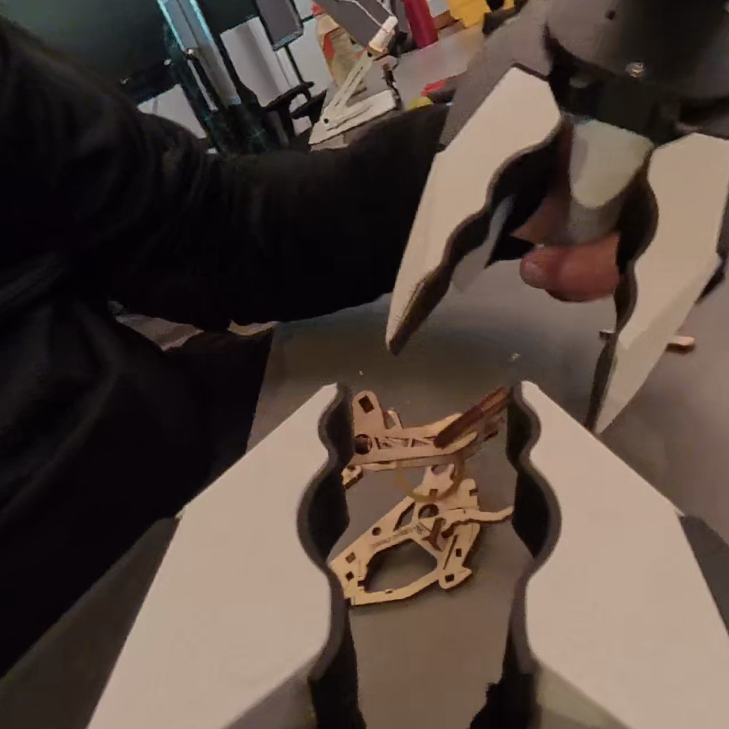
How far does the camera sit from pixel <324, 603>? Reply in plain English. It's about 7.5 centimetres away.
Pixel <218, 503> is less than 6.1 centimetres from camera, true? no
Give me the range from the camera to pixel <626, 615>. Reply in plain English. Roughly 7.0 centimetres.
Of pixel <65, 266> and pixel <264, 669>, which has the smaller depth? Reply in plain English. Closer: pixel <264, 669>
